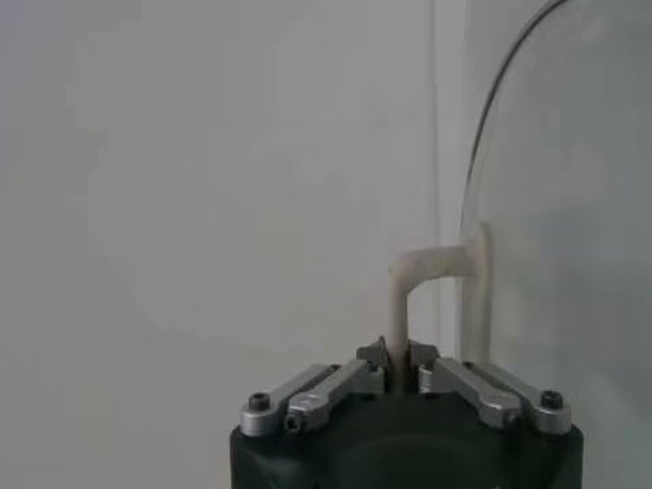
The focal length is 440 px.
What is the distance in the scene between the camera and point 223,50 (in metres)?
0.539

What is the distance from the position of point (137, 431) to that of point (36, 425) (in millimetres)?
124

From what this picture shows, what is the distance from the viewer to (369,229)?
1.864 feet

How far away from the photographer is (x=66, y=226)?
1.857 feet

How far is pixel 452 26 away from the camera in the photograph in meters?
0.439

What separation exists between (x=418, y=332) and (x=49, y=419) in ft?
1.612

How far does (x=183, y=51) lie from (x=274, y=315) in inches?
13.29

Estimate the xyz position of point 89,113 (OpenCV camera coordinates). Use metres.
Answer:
(-0.277, -0.154, 0.549)

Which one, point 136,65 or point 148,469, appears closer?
point 136,65

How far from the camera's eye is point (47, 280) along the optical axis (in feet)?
1.886

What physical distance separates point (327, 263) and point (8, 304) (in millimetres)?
393

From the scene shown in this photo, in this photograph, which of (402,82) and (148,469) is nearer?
(402,82)

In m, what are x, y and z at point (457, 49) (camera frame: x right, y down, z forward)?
(0.130, -0.193, 0.425)

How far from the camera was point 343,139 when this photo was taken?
1.814 ft

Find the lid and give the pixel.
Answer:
(637, 253)

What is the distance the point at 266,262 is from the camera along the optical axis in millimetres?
574

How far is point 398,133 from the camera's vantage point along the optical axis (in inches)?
21.68
